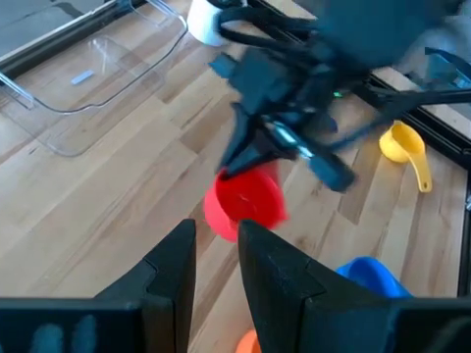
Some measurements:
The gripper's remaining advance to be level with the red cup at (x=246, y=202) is 19.7 cm.
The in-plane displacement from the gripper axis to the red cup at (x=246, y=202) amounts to 4.5 cm to the right and 7.6 cm down.
